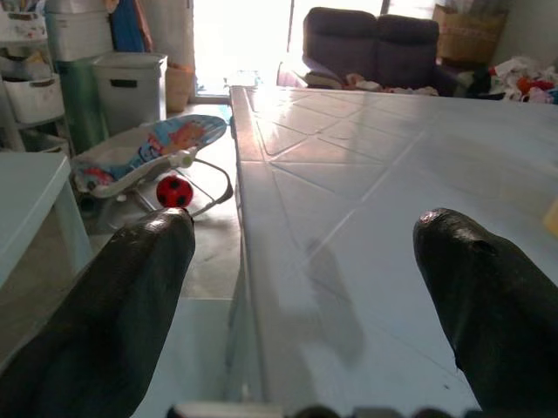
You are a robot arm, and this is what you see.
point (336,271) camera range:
9 inches
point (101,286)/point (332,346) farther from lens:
point (332,346)
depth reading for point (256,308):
7 inches
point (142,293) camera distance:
3 inches
